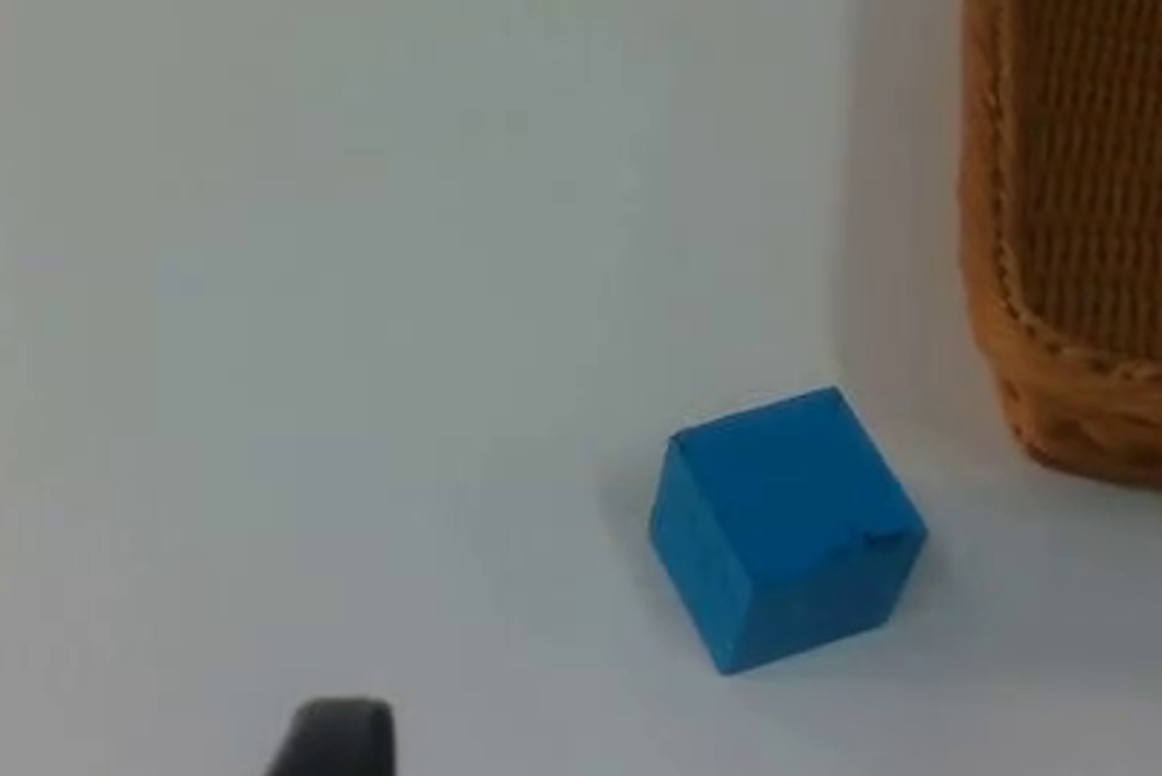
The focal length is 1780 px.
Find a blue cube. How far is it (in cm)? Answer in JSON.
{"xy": [791, 530], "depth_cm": 44.3}
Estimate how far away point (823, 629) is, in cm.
46.9
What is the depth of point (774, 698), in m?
0.468
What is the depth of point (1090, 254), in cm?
55.8
